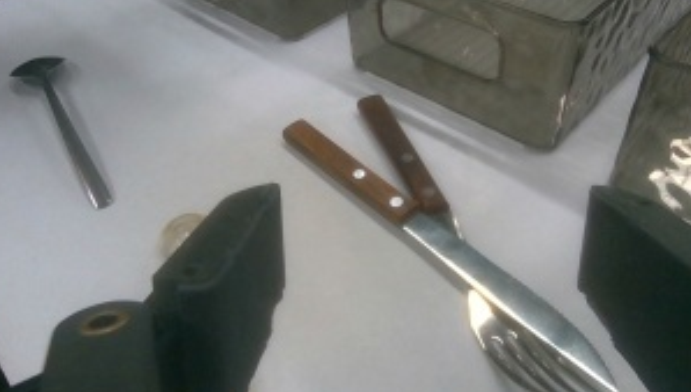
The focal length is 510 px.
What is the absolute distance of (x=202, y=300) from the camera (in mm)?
69

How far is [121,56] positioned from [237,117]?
0.429 feet

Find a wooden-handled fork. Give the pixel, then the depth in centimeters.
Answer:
(399, 154), 26.2 centimeters

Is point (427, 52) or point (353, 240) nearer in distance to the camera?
point (353, 240)

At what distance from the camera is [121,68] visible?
0.371 meters

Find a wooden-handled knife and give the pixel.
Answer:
(441, 242)

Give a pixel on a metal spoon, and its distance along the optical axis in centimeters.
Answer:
(66, 124), 32.3 centimeters

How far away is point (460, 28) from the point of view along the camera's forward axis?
26.5 cm

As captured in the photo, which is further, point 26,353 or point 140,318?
point 26,353

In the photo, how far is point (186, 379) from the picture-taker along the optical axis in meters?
0.072

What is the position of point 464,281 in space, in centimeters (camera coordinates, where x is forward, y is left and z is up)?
(21.1, -5.1, -3.6)

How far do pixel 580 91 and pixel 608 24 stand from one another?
3.5 centimetres

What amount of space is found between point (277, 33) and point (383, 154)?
157 millimetres

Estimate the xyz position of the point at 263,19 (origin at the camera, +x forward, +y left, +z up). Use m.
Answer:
(0.380, 0.061, 0.132)

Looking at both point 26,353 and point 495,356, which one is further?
point 26,353

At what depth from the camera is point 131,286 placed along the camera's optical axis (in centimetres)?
23.5

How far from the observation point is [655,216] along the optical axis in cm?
8.1

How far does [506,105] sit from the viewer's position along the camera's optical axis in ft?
0.853

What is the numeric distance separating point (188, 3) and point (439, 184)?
299 millimetres

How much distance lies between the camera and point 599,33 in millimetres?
230
